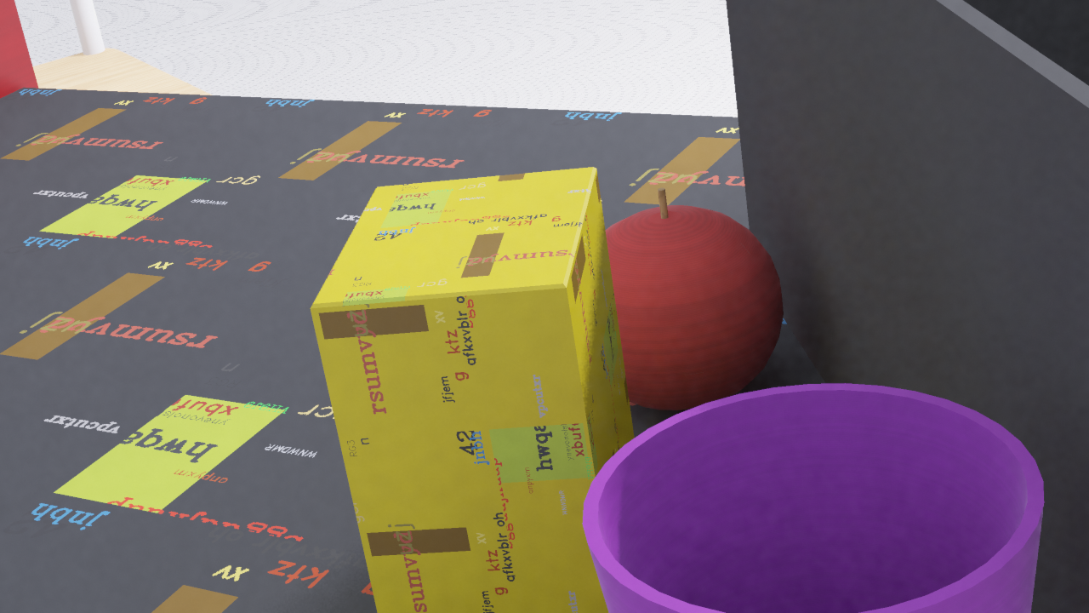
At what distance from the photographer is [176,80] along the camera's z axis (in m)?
2.089

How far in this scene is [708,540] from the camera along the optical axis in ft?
1.254

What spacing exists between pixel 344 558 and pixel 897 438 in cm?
22.9

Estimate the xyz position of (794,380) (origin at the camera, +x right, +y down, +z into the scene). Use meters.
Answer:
(0.087, 0.026, 0.611)

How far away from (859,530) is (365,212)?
164mm

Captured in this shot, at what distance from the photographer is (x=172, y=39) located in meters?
4.098

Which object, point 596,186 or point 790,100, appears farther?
point 790,100

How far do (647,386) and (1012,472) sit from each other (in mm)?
240

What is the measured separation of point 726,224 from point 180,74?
3.376 meters

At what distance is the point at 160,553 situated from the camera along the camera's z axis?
1.859ft

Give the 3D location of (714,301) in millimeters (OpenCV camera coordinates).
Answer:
(55, -2, 565)

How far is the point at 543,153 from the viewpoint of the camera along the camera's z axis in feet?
2.808

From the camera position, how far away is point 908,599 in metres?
0.383

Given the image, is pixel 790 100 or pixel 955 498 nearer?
pixel 955 498

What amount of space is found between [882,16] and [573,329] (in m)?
0.122

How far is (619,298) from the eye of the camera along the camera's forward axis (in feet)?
1.871

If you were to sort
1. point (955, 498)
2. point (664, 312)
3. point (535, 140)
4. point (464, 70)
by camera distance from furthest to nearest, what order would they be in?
point (464, 70), point (535, 140), point (664, 312), point (955, 498)

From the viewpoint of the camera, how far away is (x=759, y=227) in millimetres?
669

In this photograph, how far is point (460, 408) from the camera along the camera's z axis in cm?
42.9

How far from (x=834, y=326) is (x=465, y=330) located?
195 mm

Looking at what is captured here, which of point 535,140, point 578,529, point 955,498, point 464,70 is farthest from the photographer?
point 464,70

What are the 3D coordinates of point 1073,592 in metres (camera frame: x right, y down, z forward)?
(0.119, 0.064, 0.395)

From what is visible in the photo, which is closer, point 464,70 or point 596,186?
point 596,186
